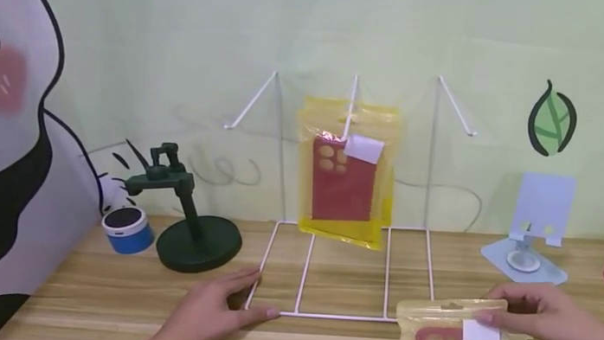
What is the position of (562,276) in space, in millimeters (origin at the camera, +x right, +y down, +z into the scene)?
(385, 174, 612)

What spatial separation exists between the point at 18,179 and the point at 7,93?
4.65 inches

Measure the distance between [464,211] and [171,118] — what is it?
478mm

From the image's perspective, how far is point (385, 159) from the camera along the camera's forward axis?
50.4 centimetres

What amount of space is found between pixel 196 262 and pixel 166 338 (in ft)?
0.58

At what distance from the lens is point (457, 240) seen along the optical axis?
2.321ft

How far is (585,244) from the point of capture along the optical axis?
2.218 feet

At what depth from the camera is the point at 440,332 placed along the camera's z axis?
0.45m

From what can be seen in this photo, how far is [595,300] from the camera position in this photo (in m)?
0.56

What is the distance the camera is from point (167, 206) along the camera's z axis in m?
0.81

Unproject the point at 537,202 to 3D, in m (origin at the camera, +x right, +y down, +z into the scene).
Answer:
(0.326, 0.048, 0.585)

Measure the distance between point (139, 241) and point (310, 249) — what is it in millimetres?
264

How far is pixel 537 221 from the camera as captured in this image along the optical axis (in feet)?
1.96

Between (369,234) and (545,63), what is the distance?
0.33 meters

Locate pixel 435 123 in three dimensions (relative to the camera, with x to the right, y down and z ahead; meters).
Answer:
(0.192, -0.074, 0.637)

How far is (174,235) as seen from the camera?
0.71m

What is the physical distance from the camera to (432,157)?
664 mm
